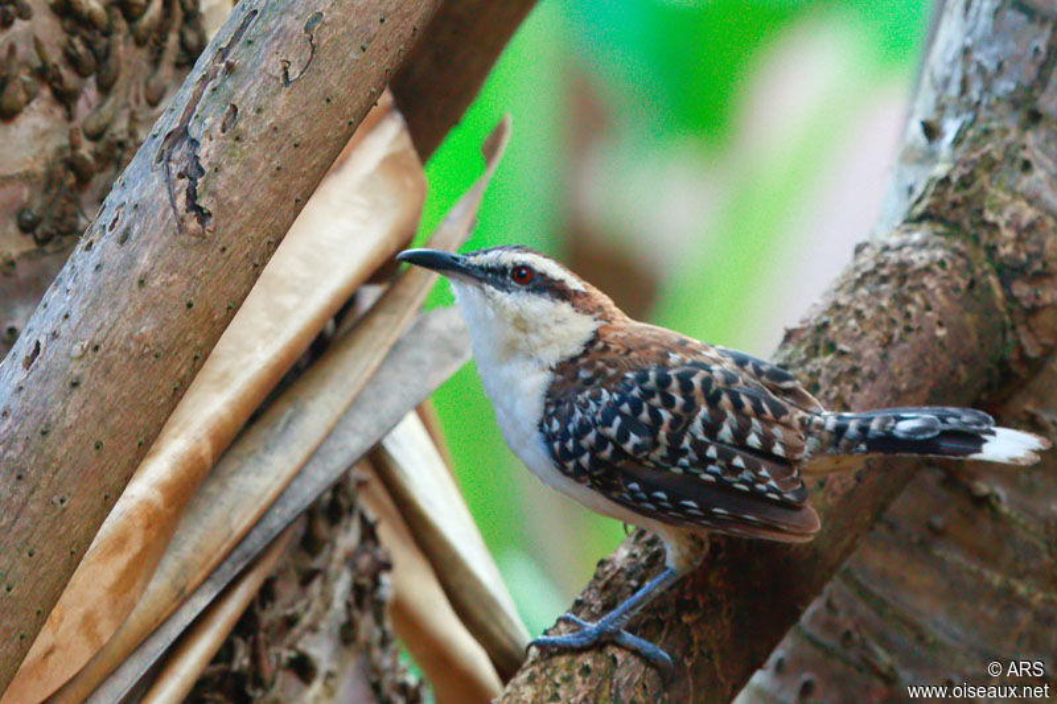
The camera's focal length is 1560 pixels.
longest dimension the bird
17.0 cm
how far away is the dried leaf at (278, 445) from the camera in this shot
38.0 cm
